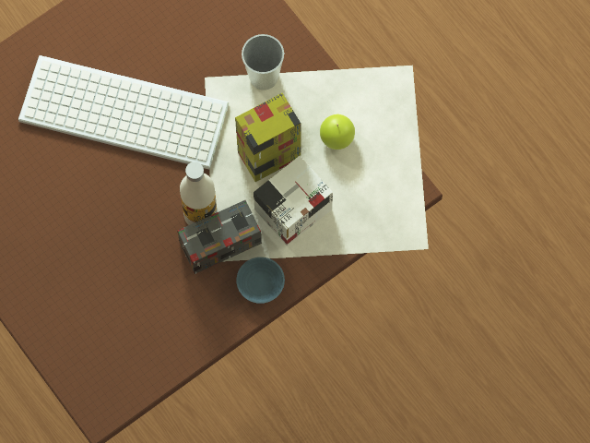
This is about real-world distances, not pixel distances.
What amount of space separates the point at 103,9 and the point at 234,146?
0.362 meters

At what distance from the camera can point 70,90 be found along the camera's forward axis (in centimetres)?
387.0

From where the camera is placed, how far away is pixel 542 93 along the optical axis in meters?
4.903

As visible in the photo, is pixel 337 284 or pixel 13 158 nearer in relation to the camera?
pixel 13 158

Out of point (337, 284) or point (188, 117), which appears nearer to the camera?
point (188, 117)

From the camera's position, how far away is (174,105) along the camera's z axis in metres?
3.861

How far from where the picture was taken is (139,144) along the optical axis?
384.0cm

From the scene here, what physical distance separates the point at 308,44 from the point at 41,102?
0.498 meters

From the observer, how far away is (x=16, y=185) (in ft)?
12.573

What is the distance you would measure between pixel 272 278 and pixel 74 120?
1.516 feet

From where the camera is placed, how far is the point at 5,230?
12.488ft

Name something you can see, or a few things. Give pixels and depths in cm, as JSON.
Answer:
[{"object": "cup", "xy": [263, 60], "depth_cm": 388.9}, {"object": "bowl", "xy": [260, 280], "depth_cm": 377.2}]

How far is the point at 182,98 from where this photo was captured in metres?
3.869

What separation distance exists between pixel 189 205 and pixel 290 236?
198 millimetres

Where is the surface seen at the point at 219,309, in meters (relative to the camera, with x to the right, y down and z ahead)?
(-0.132, 0.155, 3.760)

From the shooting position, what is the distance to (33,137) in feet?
12.667

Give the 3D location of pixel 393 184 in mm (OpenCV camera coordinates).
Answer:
(176, -67, 3832)

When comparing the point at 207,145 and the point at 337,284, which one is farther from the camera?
the point at 337,284
